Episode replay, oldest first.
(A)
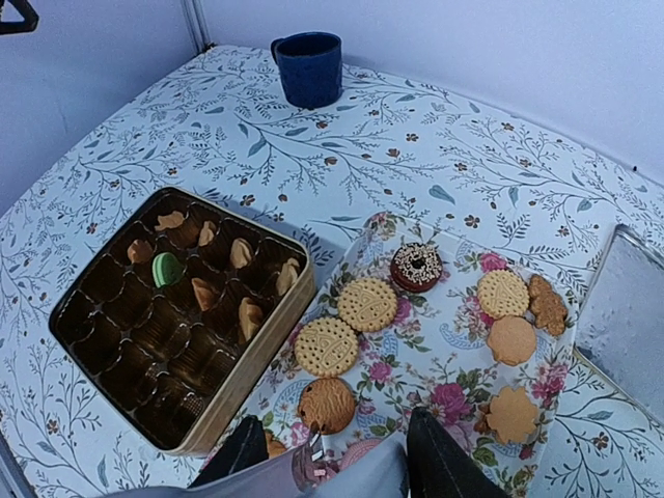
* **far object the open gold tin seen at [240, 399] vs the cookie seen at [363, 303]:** the cookie
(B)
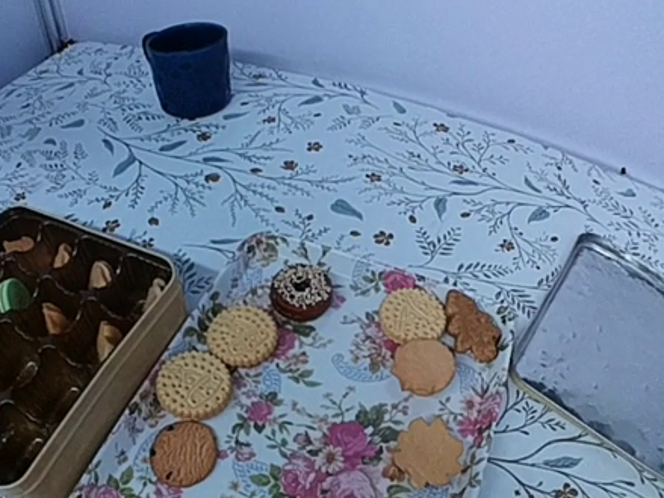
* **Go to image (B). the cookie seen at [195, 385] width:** 4.8 centimeters
